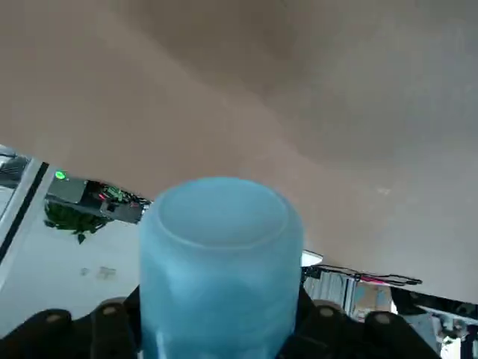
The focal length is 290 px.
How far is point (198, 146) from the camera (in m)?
0.247
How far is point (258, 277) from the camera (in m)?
0.080
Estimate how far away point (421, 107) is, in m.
0.130
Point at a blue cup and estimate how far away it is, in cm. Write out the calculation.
Pixel: (221, 238)
Endpoints: (140, 268), (299, 268)
Span in the image = 299 - 140 = 159 px
Real span ~ 4.9 cm
Distance = focal length * real span / span in the image = 290 * 4.9 / 159 = 8.9 cm
